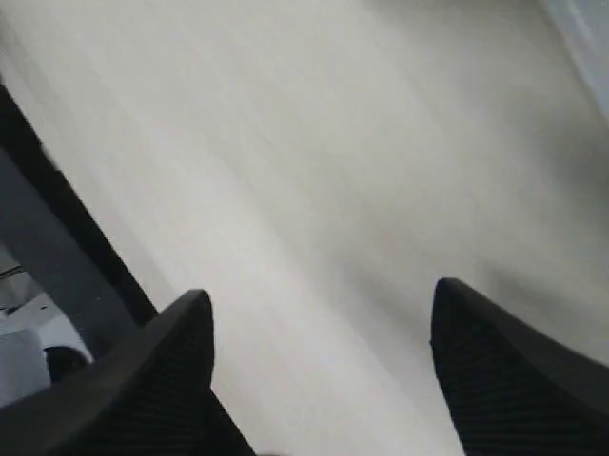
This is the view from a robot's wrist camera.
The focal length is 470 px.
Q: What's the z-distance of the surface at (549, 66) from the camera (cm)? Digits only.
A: 11.4
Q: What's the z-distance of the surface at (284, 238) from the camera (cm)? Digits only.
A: 18.6
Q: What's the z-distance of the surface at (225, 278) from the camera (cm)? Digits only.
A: 21.6
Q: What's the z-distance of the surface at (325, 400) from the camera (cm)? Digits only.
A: 19.8
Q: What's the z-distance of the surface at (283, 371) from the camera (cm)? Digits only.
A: 20.9
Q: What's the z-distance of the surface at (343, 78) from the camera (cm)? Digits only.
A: 15.0
